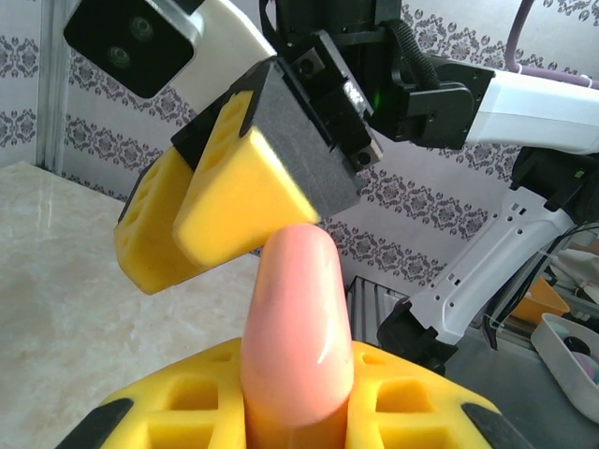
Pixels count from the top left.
what depth is the spot at pixel x=155, y=316 at
Give it in cm. A rough figure will do. Say it as you would aloud.
fifty-one centimetres

Which is closer to where the photo was taken from, the spot at pixel x=519, y=332 or the spot at pixel x=401, y=152?
the spot at pixel x=401, y=152

Verify: the spot at pixel x=201, y=123 has smaller depth from the camera than the spot at pixel x=268, y=284. Return a boolean.
false

